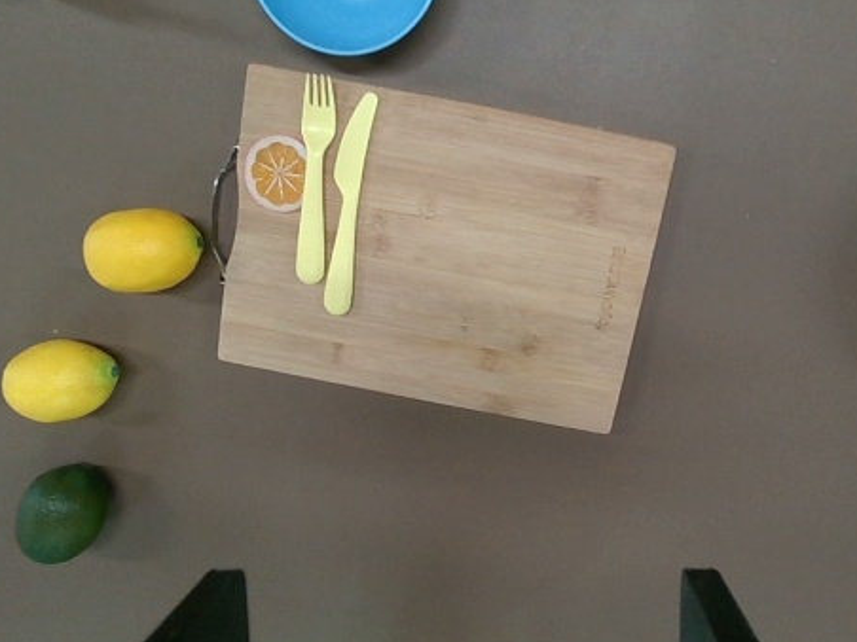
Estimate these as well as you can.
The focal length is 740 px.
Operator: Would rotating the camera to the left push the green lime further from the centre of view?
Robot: No
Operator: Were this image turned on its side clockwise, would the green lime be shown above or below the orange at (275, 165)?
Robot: Above
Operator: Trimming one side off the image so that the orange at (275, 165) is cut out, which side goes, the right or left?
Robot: Left
